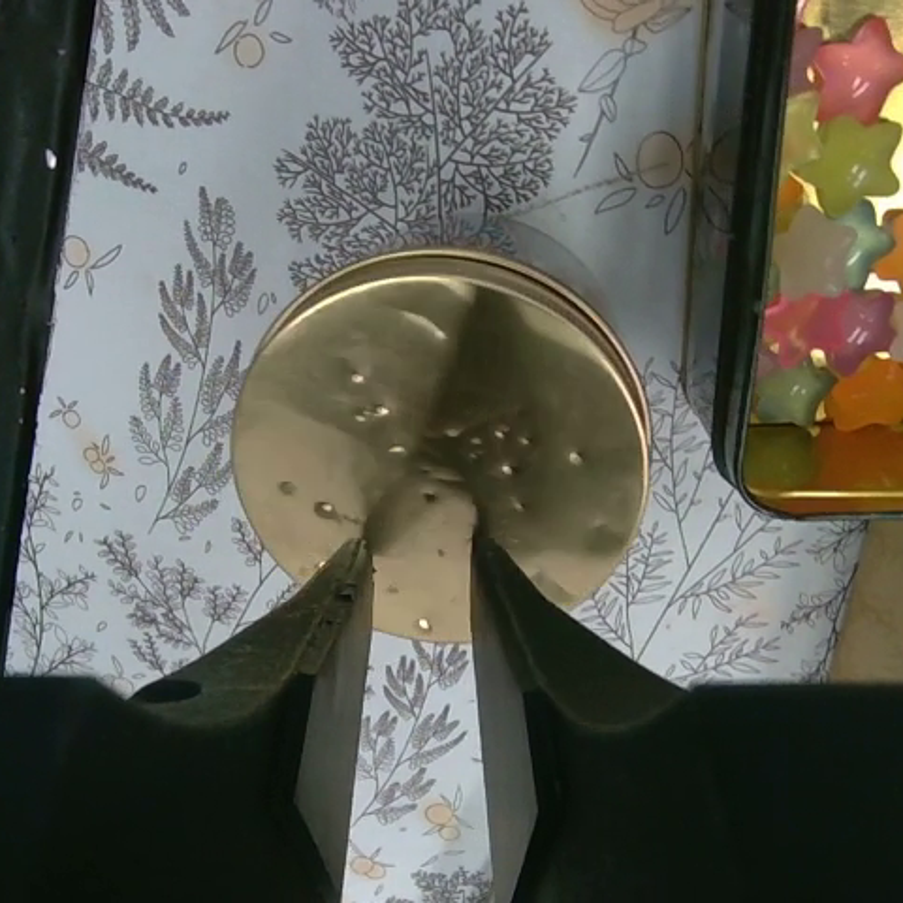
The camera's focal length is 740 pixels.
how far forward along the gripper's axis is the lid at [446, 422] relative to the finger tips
It's 13 mm.
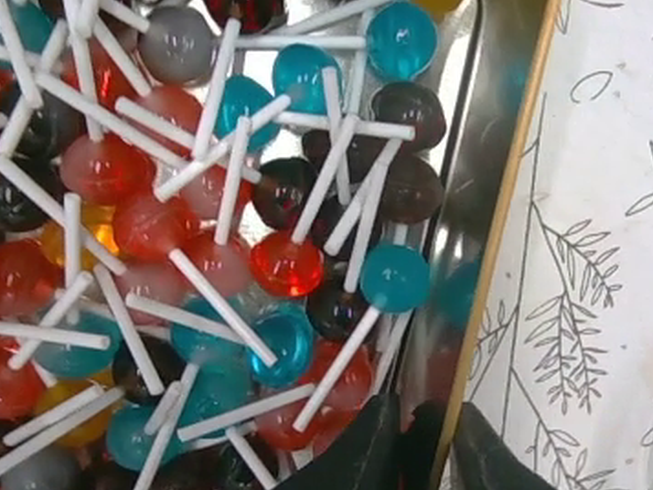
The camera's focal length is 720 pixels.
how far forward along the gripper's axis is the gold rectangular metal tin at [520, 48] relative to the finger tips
It's 36 mm.
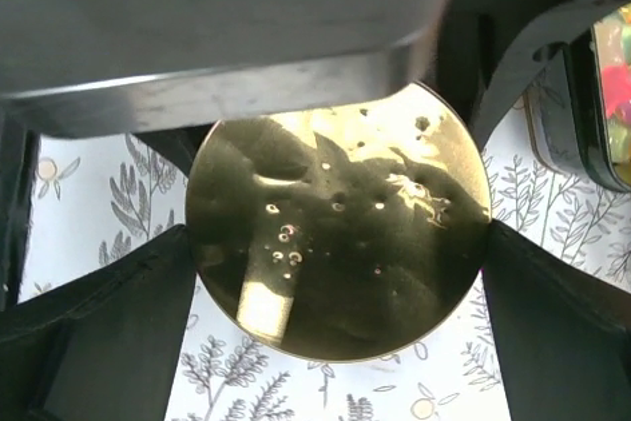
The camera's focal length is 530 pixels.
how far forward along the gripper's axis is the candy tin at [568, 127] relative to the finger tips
It's 33 mm.
